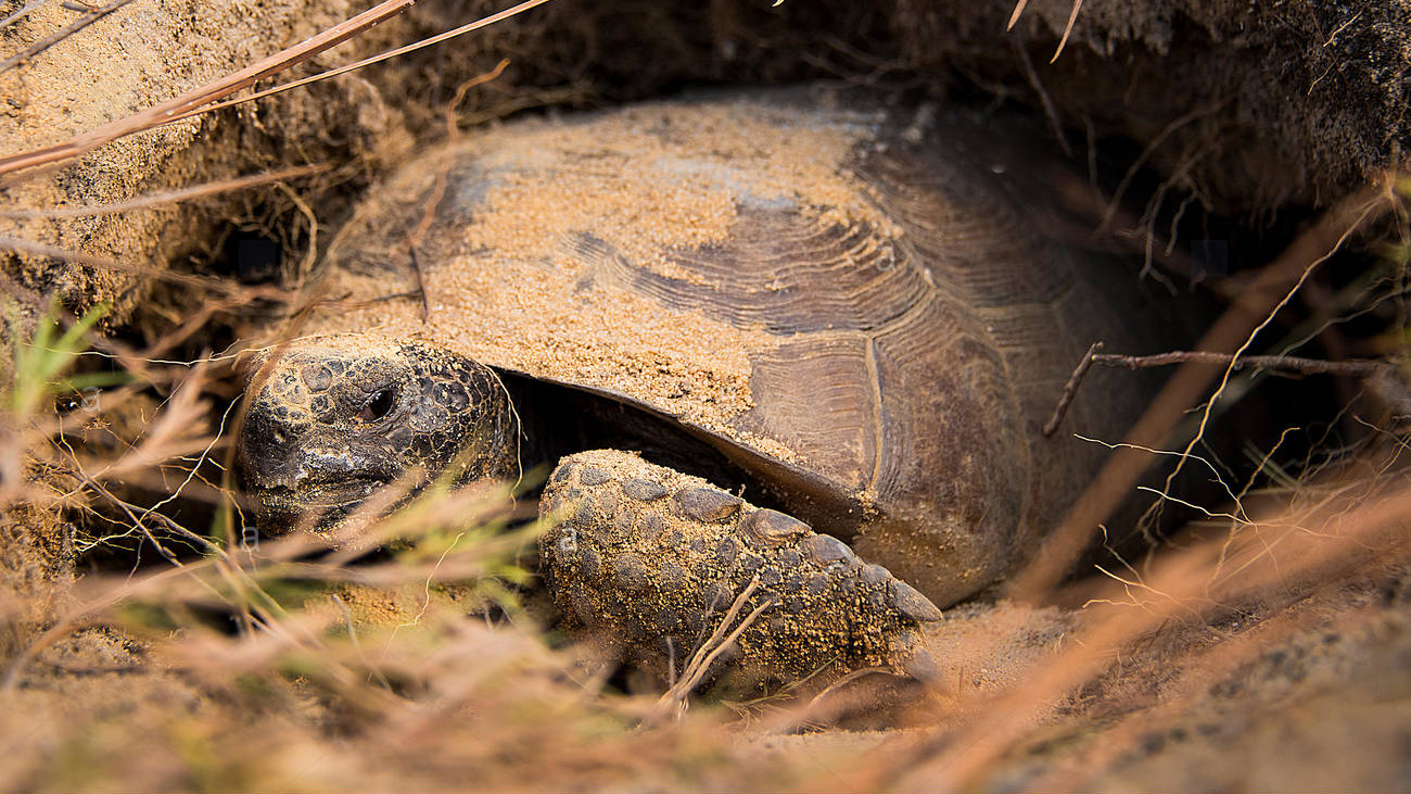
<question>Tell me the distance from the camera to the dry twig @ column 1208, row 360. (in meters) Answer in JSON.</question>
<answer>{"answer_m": 0.220}</answer>
